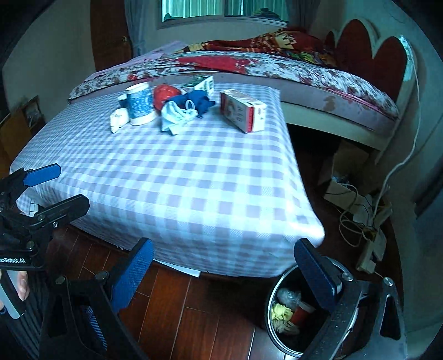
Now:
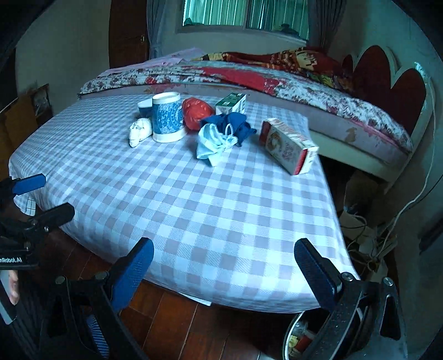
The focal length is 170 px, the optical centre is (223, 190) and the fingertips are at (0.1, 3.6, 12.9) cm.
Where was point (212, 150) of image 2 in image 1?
[174, 122]
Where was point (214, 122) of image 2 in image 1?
[176, 100]
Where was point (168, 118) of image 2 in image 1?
[140, 104]
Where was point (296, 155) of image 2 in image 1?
[245, 114]
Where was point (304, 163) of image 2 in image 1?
[254, 120]
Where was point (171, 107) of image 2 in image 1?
[141, 94]
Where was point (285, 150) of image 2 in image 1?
[238, 112]
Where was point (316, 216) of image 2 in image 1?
[264, 162]
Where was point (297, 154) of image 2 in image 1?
[246, 113]
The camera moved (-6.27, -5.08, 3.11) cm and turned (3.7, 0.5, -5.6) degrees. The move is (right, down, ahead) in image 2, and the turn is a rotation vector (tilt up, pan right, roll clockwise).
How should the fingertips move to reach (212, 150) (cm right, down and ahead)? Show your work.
Same point in image 1: (174, 122)
Lens distortion: too large to triangulate
Depth ≈ 25.2 cm
Right of the camera ≈ -1.6 cm
Down from the camera ≈ -6.1 cm
Offset = (right, down, depth) - fingertips = (-1.6, -6.1, 25.2) - (0.1, 3.6, 12.9) = (-1.7, -9.7, 12.3) cm
Is that point where the fingertips would close? no
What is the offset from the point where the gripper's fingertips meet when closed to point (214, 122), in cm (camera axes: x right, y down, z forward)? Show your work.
Same point in image 1: (176, 100)
Lens distortion: too large to triangulate
Depth ≈ 27.7 cm
Right of the camera ≈ -1.5 cm
Down from the camera ≈ -11.8 cm
Offset = (right, down, depth) - fingertips = (-1.5, -11.8, 27.7) - (0.1, 3.6, 12.9) = (-1.6, -15.4, 14.8) cm
Is that point where the fingertips would close? no
